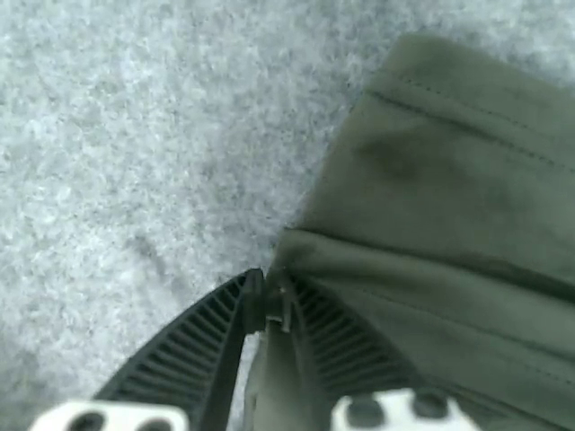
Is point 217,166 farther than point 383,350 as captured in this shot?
Yes

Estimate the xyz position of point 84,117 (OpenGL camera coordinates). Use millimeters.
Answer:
(-61, 30, -123)

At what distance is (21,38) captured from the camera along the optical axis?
119mm

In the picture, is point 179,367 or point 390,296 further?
point 390,296

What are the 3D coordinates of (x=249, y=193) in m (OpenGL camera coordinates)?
(-0.011, 0.007, -0.127)

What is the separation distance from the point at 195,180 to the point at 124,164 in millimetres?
22

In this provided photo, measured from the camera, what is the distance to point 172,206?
128 mm

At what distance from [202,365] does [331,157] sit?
6.8cm

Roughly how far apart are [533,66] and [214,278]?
116 millimetres

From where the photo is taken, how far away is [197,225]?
0.422 ft

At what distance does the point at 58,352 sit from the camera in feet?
0.451

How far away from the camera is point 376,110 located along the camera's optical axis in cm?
11.8

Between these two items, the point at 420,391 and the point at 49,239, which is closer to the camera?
the point at 420,391

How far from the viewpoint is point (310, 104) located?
0.122 m

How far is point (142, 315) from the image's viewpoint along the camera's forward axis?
0.135 metres

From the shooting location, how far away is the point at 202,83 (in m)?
0.121

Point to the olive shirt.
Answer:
(449, 233)

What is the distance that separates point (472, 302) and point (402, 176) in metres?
0.044
